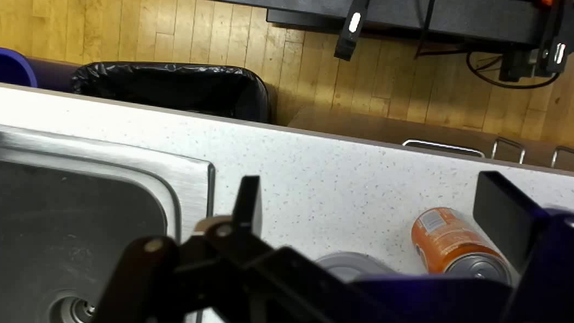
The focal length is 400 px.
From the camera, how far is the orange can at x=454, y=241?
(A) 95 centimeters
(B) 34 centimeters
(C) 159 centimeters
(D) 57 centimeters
(B)

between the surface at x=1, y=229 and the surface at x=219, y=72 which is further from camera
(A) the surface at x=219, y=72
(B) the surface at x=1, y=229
(A)

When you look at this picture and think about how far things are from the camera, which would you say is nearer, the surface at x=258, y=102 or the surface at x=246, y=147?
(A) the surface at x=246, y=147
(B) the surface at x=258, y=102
(A)

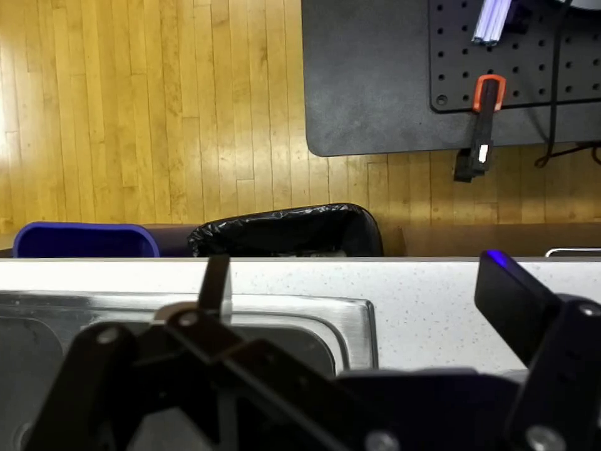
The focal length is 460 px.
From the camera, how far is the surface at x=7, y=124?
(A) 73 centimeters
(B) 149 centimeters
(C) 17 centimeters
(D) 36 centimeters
(B)

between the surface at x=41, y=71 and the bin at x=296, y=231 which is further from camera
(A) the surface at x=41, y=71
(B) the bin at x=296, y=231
(A)

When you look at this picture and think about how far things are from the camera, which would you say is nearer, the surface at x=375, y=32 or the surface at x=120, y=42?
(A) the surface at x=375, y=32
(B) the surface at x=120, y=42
(A)

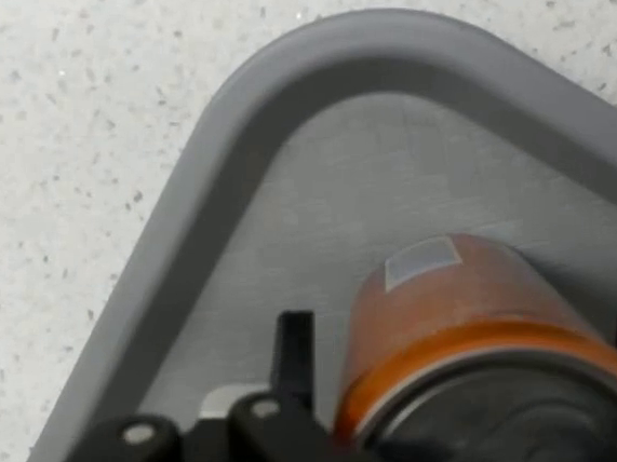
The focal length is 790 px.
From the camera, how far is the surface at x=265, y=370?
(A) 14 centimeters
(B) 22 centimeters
(B)

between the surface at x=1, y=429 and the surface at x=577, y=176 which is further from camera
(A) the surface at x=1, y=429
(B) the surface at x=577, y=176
(A)

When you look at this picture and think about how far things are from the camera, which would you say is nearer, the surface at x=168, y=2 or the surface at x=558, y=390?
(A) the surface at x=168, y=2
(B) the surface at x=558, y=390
(B)

